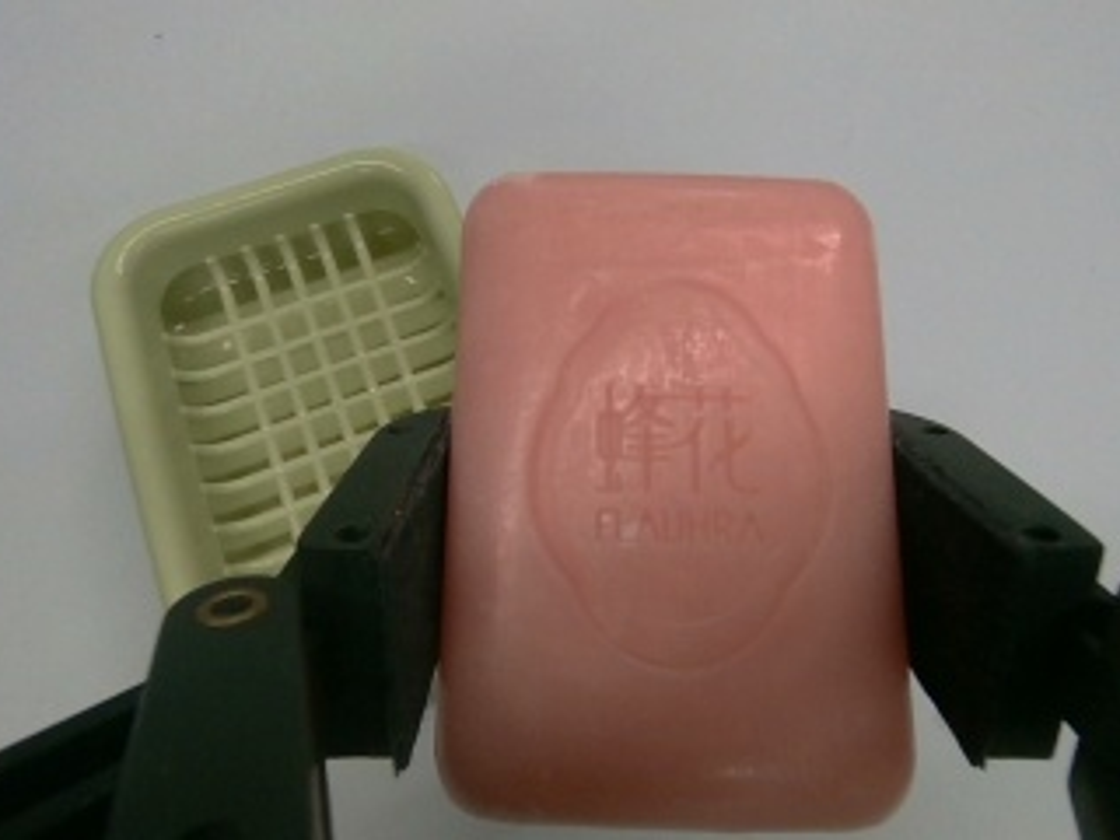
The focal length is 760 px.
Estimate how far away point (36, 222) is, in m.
0.209
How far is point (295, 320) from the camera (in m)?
0.186
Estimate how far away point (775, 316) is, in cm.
8.6
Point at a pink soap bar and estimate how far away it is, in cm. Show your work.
Pixel: (673, 673)
Endpoints: (449, 502), (890, 502)
Size in pixels = 890 − 449 = 441 px
Real size ≈ 4.9 cm
Depth = focal length × real size ÷ size in pixels = 760 × 4.9 ÷ 441 = 8.4 cm
